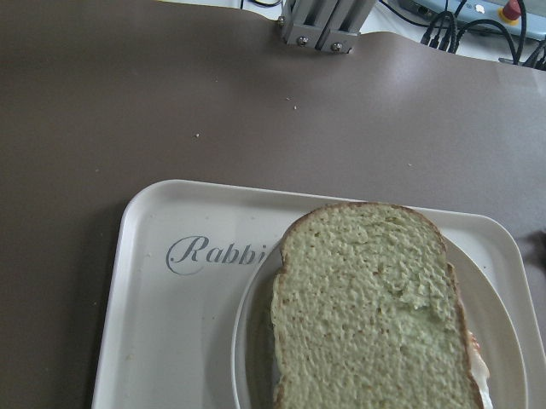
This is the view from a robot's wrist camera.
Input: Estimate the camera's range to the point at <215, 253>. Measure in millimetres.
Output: about 268mm
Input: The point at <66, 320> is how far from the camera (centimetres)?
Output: about 23.1cm
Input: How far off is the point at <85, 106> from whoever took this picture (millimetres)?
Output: about 287mm
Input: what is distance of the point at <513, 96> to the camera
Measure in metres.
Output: about 0.422m
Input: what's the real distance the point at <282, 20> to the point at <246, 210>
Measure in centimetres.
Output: about 18.8cm
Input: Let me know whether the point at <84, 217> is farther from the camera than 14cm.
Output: yep
